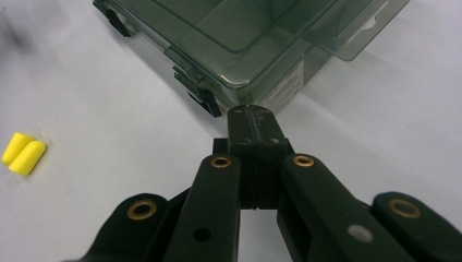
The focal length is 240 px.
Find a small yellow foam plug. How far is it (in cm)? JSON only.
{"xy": [24, 150], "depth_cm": 16.6}
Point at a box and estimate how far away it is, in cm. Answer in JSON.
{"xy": [247, 47], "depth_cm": 10.2}
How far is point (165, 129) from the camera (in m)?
0.15
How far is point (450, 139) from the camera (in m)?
0.11
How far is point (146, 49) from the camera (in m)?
0.19
